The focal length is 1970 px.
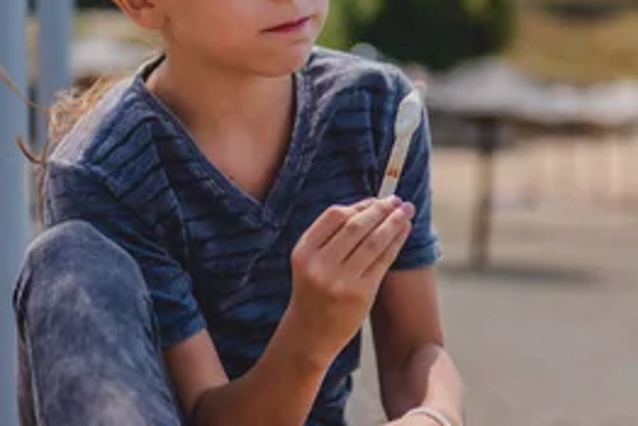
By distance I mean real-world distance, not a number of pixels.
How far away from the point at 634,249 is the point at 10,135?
46.5ft

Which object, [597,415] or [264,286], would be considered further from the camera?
[597,415]

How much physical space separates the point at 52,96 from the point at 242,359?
4.19ft

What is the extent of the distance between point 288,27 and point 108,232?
0.31 metres

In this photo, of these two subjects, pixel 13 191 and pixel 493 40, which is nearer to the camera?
pixel 13 191

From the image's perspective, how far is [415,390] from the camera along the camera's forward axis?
2.41 m

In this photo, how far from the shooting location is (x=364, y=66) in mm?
2454

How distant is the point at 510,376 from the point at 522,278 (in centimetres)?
486

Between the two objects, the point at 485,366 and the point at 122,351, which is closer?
the point at 122,351

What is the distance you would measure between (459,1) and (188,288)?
28.7 m

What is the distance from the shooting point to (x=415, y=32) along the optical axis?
3058 centimetres

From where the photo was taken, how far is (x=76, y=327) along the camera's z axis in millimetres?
2108

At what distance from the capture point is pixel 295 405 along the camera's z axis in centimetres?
218

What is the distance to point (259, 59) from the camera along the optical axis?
7.49 ft

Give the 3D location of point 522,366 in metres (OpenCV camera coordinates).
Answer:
(0.95, 0.72, 9.17)

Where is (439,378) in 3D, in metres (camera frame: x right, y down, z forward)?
(0.15, 0.20, 2.38)

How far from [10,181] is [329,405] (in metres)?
0.57

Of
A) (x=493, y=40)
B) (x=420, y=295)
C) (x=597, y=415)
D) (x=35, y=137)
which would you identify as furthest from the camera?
(x=493, y=40)

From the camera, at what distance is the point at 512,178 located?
88.7 ft

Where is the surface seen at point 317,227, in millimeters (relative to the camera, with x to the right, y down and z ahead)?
(-1, 15, 2058)

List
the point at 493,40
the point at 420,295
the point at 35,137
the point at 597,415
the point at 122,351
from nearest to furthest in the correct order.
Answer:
1. the point at 122,351
2. the point at 420,295
3. the point at 35,137
4. the point at 597,415
5. the point at 493,40

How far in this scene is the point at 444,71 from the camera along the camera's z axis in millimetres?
31465

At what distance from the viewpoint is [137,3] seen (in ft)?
7.79
